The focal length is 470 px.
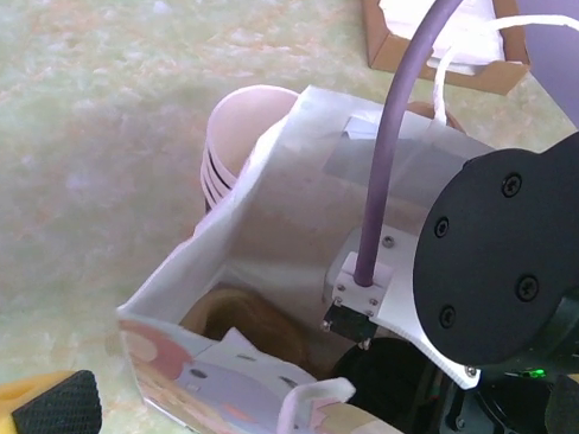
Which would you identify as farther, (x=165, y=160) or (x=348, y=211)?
(x=165, y=160)

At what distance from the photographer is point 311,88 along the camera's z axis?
0.608 ft

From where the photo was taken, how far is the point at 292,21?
59.8cm

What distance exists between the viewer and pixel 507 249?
0.360ft

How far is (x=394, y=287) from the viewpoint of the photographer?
0.653 feet

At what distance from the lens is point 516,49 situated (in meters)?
0.622

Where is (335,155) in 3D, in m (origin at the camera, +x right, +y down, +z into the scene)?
(0.020, -0.027, 0.204)

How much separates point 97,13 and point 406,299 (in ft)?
1.636

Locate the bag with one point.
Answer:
(293, 211)

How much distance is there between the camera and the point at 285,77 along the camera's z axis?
21.74 inches

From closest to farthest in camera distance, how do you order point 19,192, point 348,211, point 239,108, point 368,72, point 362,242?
point 362,242, point 348,211, point 239,108, point 19,192, point 368,72

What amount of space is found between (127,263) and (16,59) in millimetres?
246

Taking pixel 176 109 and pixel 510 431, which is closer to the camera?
pixel 510 431

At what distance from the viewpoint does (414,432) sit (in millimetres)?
193

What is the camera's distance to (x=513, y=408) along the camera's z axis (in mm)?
187

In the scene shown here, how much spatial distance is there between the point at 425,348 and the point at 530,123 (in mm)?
546

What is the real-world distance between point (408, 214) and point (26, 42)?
1.517 feet

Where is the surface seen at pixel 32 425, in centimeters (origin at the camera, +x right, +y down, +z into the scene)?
(-4.1, 3.3, 7.6)
